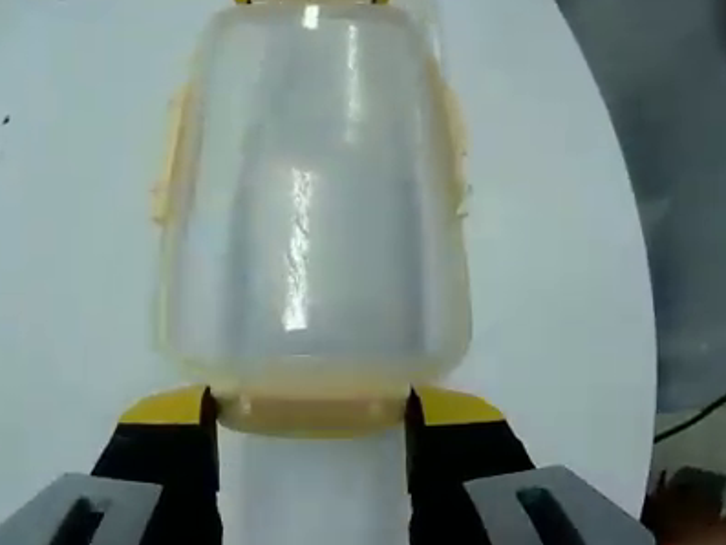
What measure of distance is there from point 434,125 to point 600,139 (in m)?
0.217

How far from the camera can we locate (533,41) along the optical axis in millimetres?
288

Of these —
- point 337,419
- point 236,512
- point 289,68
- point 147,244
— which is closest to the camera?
point 337,419

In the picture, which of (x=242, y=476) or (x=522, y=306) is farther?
(x=522, y=306)

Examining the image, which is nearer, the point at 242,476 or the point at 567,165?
the point at 242,476

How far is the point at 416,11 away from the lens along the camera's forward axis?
288mm

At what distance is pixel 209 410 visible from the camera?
0.096 meters

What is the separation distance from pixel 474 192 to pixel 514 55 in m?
0.147

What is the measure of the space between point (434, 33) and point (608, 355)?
28.9 cm

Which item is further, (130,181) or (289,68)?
(130,181)

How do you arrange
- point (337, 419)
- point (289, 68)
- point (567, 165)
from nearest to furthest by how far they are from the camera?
point (337, 419) < point (289, 68) < point (567, 165)

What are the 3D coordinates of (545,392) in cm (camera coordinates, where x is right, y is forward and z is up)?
(12.0, 22.6, -8.1)

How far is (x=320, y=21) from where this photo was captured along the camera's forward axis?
150mm

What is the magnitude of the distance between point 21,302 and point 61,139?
5.80 inches

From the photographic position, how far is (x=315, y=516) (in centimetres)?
20.3

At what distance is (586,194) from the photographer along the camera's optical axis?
257mm

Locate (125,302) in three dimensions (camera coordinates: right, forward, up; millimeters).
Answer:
(-156, 224, -26)

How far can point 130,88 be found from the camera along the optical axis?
260mm

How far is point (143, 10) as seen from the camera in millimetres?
283

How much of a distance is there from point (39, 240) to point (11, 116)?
172mm

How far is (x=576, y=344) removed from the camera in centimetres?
23.4

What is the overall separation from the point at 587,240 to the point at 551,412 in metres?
0.121

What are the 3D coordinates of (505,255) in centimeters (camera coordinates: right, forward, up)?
(9.4, 24.4, 0.9)
